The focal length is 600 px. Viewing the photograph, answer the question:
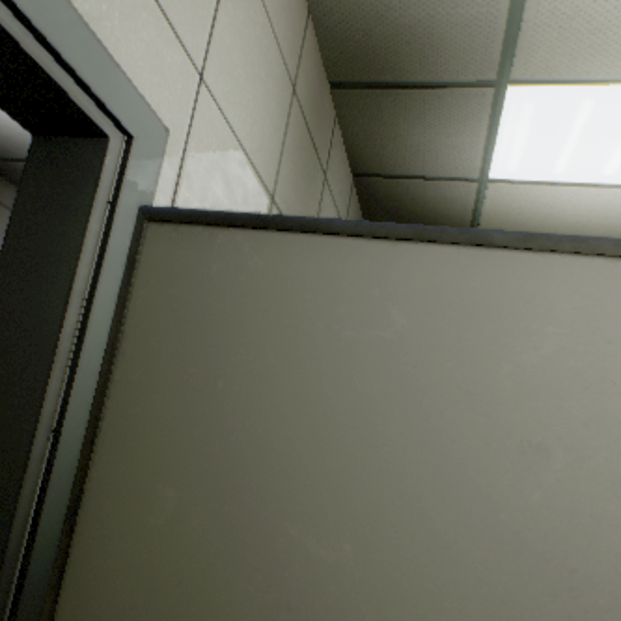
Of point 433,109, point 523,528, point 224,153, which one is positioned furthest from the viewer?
point 433,109

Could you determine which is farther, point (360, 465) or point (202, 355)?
point (202, 355)

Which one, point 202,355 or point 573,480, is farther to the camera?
point 202,355

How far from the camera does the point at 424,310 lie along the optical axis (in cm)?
116

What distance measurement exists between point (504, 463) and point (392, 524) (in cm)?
22

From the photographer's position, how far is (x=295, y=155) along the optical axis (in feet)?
8.63

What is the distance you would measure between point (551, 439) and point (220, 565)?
0.63m

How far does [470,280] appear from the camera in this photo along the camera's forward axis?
1.16 metres

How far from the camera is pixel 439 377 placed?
1126 mm

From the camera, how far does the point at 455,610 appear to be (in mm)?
1030

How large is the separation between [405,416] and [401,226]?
366 millimetres

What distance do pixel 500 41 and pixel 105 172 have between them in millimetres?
2038

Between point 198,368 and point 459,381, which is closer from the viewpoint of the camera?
point 459,381

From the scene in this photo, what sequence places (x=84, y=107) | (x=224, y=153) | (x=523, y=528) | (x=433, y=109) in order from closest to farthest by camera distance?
1. (x=523, y=528)
2. (x=84, y=107)
3. (x=224, y=153)
4. (x=433, y=109)

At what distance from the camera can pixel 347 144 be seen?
364 centimetres

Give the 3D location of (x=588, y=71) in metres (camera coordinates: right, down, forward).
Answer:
(1.16, -1.02, 2.76)

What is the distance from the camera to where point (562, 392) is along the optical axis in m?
1.09

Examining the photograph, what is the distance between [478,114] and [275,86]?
1.35m

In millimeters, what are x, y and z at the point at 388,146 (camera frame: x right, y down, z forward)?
(432, -960, 3601)

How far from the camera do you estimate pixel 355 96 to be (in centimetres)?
314

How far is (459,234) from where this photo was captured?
1177 millimetres

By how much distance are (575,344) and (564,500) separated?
0.26 metres

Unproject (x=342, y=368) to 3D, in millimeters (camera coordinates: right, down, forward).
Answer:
(53, 111, 1159)
